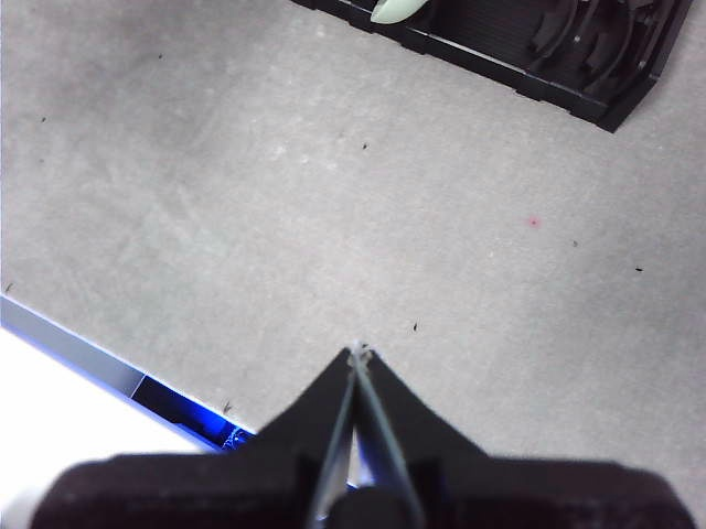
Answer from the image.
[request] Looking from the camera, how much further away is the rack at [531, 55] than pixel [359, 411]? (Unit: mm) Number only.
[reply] 326
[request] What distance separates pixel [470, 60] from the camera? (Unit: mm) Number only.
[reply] 441
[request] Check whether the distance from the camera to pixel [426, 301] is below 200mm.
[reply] No.
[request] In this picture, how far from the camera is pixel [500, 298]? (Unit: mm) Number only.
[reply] 406
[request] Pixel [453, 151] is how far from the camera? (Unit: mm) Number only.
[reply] 436
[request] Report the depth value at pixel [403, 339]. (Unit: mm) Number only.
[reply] 402
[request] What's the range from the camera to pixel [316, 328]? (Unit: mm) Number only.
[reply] 407
